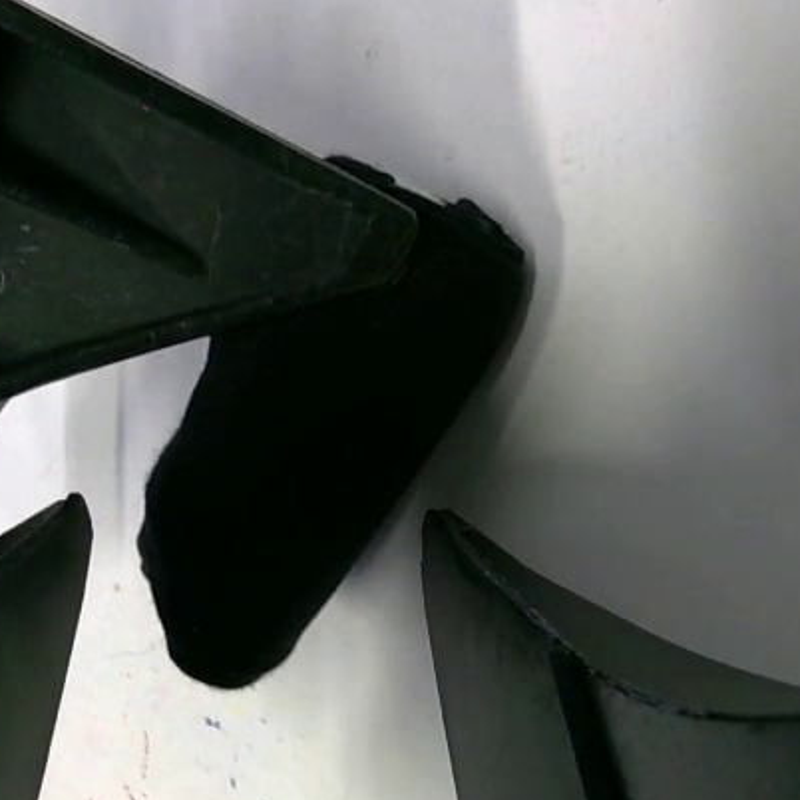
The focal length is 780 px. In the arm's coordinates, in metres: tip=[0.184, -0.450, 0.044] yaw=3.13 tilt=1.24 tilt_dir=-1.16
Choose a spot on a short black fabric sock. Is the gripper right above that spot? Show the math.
Short black fabric sock: pixel (321, 406)
Spot straight below the gripper: (254, 525)
Gap right in the picture ≈ 0.020 m
Gap up in the picture ≈ 0.020 m
Picture right, in the arm's axes = (cos(yaw), sin(yaw)) = (cos(3.13), sin(3.13)) = (-1.000, 0.012)
Picture up, in the arm's axes = (-sin(yaw), cos(yaw)) = (-0.012, -1.000)
Move = gap right * picture right + gap up * picture up = 0.020 * (-1.000, 0.012) + 0.020 * (-0.012, -1.000) = (-0.020, -0.020) m
New position = tip + move = (0.184, -0.450) + (-0.020, -0.020) = (0.164, -0.470) m
Distance to move = sqrt((-0.020)^2 + (-0.020)^2) = 0.028 m
Lined up (within 0.02 m)? 0.028 >= 0.02, so no
